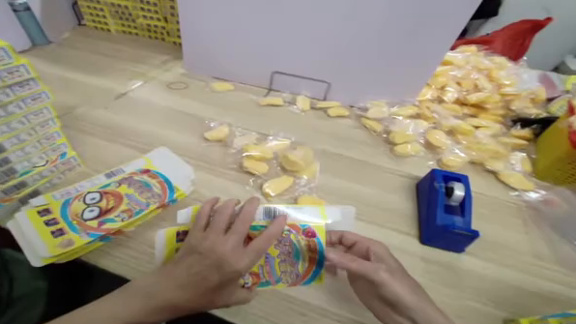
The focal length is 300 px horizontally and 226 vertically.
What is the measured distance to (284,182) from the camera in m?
0.53

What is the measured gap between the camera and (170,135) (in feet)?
1.95

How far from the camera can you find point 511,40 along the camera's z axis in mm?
1086

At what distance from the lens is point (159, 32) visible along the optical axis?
2.844ft

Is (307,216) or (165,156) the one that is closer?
(307,216)

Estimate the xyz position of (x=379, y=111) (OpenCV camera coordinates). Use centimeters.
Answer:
(20.6, -15.4, 67.8)

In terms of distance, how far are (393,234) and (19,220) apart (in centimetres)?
52.7

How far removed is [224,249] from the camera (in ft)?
1.02

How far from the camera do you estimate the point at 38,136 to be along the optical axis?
1.368 ft

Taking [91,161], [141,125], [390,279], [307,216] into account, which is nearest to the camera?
[390,279]

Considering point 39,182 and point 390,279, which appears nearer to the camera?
point 390,279

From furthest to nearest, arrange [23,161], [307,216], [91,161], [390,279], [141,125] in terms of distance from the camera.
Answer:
[141,125] > [91,161] > [23,161] > [307,216] > [390,279]

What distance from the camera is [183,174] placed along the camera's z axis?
0.49 meters

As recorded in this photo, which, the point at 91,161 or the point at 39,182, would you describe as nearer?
the point at 39,182

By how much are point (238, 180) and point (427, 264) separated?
0.33 m

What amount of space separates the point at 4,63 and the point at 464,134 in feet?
2.59

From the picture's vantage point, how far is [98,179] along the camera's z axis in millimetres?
482

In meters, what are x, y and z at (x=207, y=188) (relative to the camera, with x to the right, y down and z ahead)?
(-0.135, 0.054, 0.510)

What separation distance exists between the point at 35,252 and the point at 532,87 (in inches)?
43.56

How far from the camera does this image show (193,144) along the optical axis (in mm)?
584

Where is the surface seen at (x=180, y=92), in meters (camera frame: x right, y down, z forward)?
(-0.262, -0.225, 0.701)

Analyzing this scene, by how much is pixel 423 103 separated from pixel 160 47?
78.7 centimetres

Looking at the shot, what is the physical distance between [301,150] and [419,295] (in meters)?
0.33
